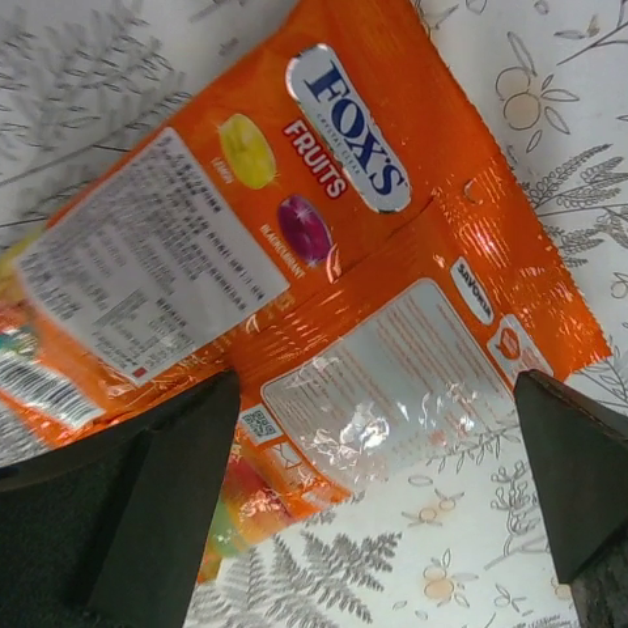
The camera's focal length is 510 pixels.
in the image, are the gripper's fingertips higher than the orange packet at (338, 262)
No.
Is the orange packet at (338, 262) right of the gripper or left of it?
Left.
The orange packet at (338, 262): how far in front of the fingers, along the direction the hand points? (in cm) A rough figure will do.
2 cm.
